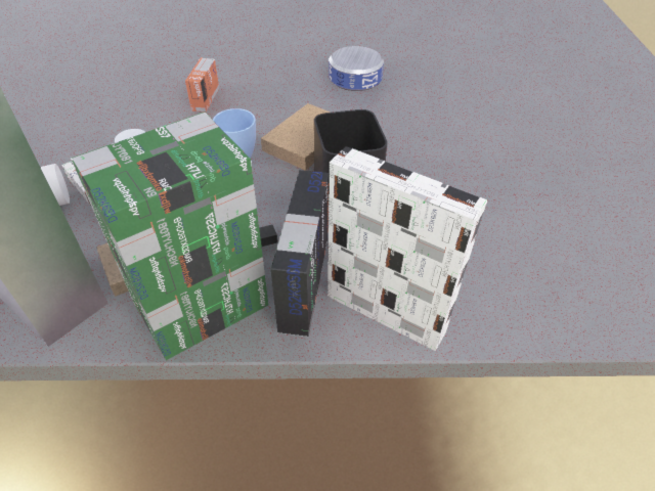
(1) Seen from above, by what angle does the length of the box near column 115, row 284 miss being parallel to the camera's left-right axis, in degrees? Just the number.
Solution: 61
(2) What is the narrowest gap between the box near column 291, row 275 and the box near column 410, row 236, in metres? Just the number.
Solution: 0.011
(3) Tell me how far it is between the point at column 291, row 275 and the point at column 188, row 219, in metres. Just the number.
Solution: 0.097
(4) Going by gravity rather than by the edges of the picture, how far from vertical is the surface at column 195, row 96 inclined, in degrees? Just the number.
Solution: 0
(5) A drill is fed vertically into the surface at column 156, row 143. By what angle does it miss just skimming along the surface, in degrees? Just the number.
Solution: 90
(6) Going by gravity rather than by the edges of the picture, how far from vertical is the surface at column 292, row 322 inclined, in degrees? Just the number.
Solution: 0
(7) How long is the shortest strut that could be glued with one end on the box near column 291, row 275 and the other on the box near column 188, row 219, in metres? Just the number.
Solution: 0.016
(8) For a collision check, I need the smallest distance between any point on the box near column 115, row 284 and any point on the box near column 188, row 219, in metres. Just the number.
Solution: 0.021
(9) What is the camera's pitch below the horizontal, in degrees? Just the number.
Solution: 47
